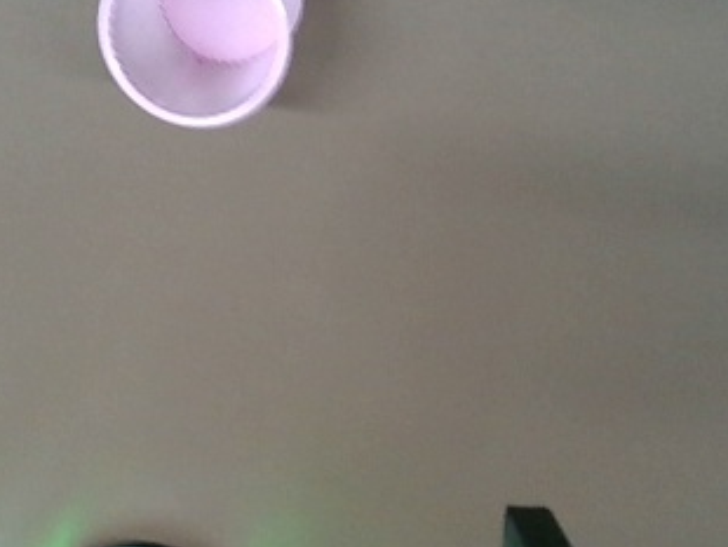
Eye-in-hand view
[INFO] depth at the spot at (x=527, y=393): 24.4 inches.
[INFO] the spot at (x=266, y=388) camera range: 24.7 inches.
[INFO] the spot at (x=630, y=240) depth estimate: 22.3 inches.
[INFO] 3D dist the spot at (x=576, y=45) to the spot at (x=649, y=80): 1.8 inches.
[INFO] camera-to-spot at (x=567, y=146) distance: 21.2 inches.
